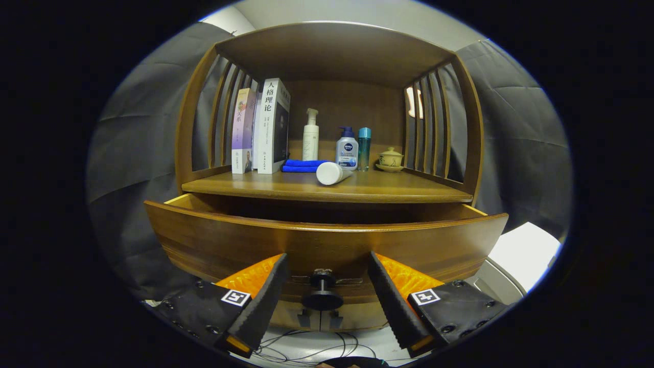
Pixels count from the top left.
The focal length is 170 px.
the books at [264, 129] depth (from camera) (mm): 325
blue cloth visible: yes
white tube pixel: [332, 173]
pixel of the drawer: [327, 240]
